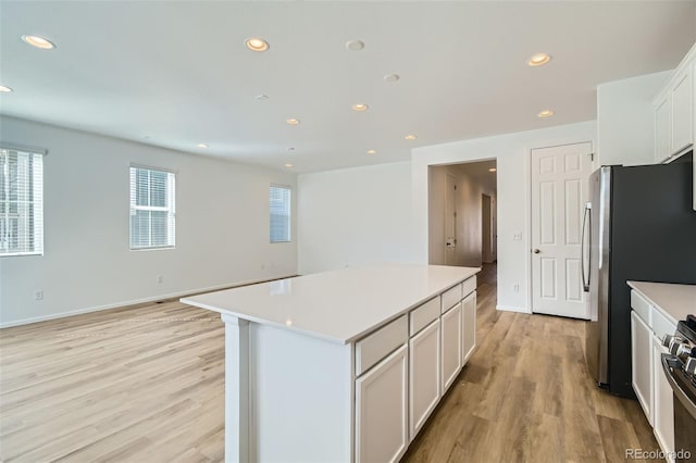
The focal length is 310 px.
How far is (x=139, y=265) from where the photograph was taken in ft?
16.9

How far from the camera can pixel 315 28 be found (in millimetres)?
2127

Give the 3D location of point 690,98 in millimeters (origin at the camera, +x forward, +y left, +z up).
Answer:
(2012, -2213, 862)

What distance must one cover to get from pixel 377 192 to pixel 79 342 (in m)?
5.55

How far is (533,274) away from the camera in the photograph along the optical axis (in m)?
4.45

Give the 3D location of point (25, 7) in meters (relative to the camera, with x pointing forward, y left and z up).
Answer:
(1.92, 1.99, 1.38)

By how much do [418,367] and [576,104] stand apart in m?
3.53

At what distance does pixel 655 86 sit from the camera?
9.22ft

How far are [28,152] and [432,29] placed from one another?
515cm

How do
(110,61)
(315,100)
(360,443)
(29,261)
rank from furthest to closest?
(29,261), (315,100), (110,61), (360,443)

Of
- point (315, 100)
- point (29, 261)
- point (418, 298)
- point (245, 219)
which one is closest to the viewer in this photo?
point (418, 298)

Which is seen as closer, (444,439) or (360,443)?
(360,443)

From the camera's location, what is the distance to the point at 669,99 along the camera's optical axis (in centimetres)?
238

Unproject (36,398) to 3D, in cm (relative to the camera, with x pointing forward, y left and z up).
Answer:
(232, 232, -124)

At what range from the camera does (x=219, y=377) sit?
2.62 m

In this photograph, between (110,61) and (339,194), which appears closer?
(110,61)

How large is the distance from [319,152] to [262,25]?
12.3 feet

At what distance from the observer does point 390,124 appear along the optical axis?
4.15 meters

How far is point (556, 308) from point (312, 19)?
4.56m

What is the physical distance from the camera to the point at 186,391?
2.40 m

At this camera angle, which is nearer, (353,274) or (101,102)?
(353,274)

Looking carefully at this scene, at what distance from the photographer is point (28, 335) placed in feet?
12.0

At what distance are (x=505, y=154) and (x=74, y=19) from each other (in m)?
4.88
